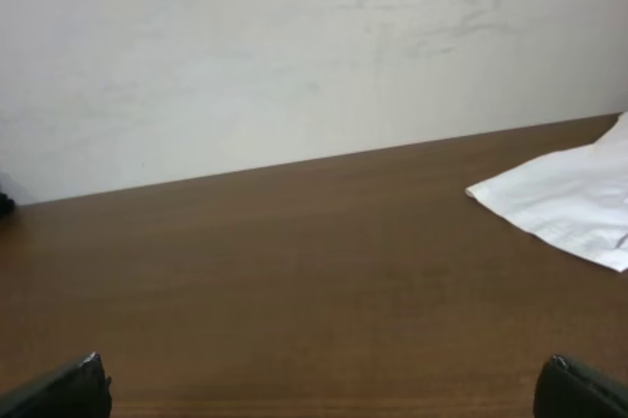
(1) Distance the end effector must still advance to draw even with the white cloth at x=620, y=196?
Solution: Approx. 311 millimetres.
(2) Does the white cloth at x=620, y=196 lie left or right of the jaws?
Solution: Right.
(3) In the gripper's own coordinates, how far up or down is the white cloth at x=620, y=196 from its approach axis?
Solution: Down: 92 millimetres.
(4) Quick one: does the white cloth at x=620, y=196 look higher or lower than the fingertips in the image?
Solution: Higher.
